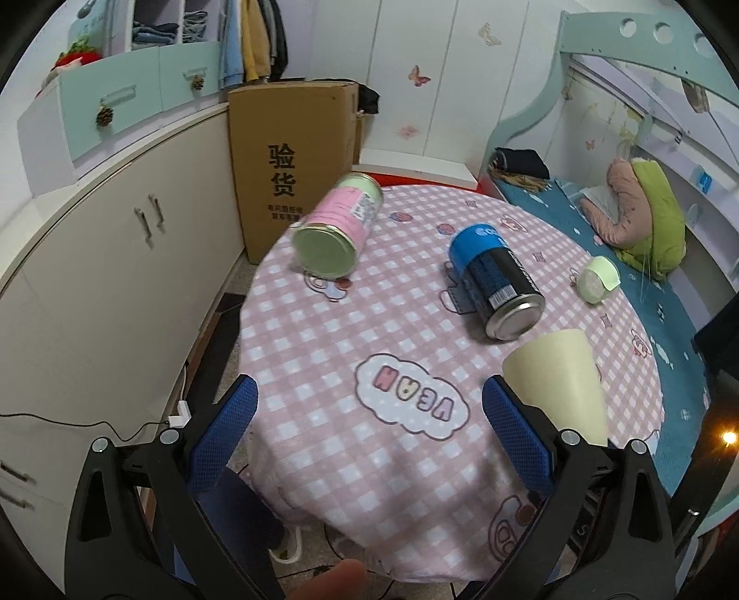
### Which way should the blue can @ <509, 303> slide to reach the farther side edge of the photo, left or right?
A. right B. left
B

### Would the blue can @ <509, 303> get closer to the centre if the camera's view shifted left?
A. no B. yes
A

